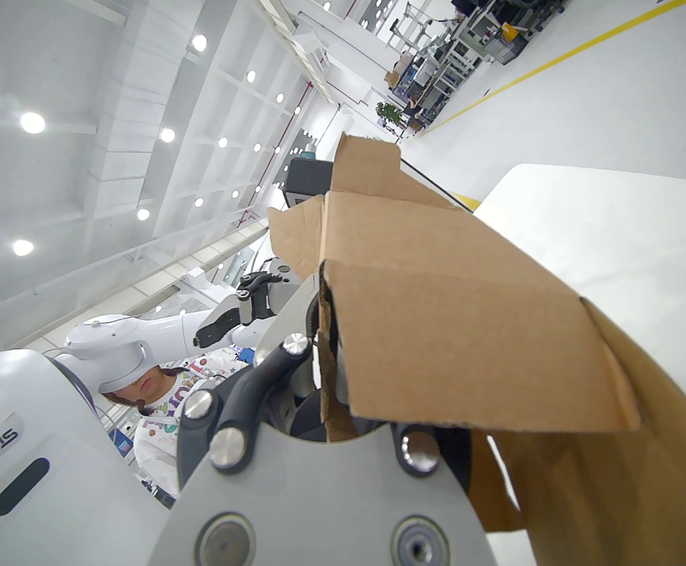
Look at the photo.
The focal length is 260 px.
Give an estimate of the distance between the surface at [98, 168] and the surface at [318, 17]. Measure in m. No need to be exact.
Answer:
Close to 4.1 meters.
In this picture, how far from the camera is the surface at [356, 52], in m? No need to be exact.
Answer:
4.1 meters from the camera.
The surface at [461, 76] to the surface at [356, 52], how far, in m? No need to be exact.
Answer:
Somewhere around 1.7 meters.
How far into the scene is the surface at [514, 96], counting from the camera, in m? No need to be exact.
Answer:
That's 2.0 meters.
